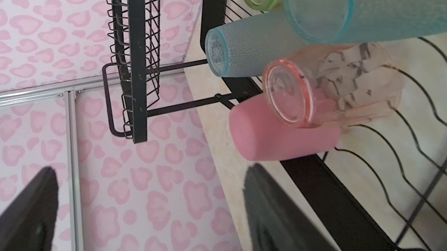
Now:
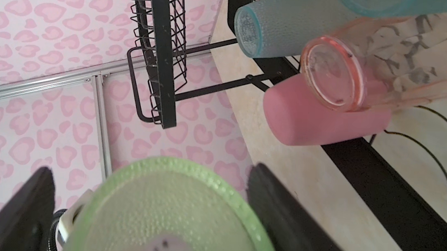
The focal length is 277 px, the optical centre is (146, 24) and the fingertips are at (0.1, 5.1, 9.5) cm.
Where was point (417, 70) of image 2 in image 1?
[358, 92]
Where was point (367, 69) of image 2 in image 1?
[317, 89]
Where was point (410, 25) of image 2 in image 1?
[354, 51]
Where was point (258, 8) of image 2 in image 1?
[227, 31]
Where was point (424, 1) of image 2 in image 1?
[355, 32]
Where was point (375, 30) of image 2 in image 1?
[326, 55]
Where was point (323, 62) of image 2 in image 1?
[281, 82]
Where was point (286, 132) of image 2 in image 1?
[249, 148]
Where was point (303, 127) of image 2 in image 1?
[264, 143]
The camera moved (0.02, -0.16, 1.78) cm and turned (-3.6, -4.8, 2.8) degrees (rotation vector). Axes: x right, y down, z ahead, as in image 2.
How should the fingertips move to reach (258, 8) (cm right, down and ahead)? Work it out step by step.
Same point in image 1: (227, 31)
Lens distortion: small
Corrected for the turn = (227, 31) rotated by (3.6, 4.8, -2.8) degrees = (253, 9)
Parallax in x = 253 - 258 = -5 px, too small to triangulate
Estimated depth ≈ 30.6 cm
Right of the camera ≈ 12.4 cm
Down from the camera ≈ -1.6 cm
From the fingertips = (right, down, depth) - fingertips = (12.4, -1.6, 30.6) - (0.1, 5.1, 9.5) = (12.3, -6.7, 21.1) cm
Between the fingers? no
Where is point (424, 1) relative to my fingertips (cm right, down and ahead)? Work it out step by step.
Same point in image 1: (355, 32)
Lens distortion: small
Corrected for the turn = (355, 32) rotated by (3.6, 4.8, -2.8) degrees = (394, 3)
Parallax in x = 394 - 424 = -30 px
Pixels from centre = 394 - 146 = 248 px
Depth = (focal length * move right - pixels from centre * move ahead) / parallax = (277 * 0.02 - 248 * 1.78) / (-30) = (5.54 - 441.44) / (-30) = -435.9 / (-30) = 14.5 cm
Right of the camera = (x - centre x) * depth / focal length = (424 - 146) * 14.5 / 277 = 14.6 cm
Down from the camera = (y - centre y) * depth / focal length = (1 - 24) * 14.5 / 277 = -1.2 cm
From the fingertips = (right, down, depth) - fingertips = (14.6, -1.2, 14.5) - (0.1, 5.1, 9.5) = (14.5, -6.3, 5.0) cm
Between the fingers? no
